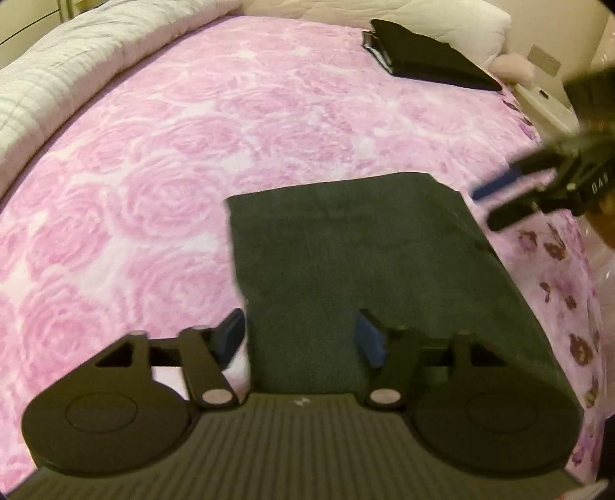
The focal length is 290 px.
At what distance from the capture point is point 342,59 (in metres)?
0.533

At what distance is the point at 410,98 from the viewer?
1.500ft

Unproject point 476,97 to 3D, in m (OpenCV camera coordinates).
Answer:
(0.421, -0.359, 0.522)

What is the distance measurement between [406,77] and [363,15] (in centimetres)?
41.4

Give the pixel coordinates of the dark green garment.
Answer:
[357,269]

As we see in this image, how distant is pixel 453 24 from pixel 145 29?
93.1cm

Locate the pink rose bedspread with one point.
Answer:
(173, 153)

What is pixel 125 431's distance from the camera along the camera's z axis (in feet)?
0.135

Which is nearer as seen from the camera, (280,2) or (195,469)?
(195,469)

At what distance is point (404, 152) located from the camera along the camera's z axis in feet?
1.168

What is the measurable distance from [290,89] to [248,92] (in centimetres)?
7.1

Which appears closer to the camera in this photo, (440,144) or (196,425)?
(196,425)

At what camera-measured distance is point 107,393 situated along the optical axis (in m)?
0.051

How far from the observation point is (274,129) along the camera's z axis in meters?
0.359

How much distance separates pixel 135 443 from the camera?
3.9 cm

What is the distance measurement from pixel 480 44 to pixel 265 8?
75.5 cm

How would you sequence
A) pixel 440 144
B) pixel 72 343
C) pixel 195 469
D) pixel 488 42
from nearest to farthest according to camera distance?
1. pixel 195 469
2. pixel 72 343
3. pixel 440 144
4. pixel 488 42

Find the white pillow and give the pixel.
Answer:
[454, 19]

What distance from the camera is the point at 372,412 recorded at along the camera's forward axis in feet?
0.181

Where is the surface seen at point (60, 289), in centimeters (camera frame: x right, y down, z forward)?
(-25.1, 4.5, 21.1)
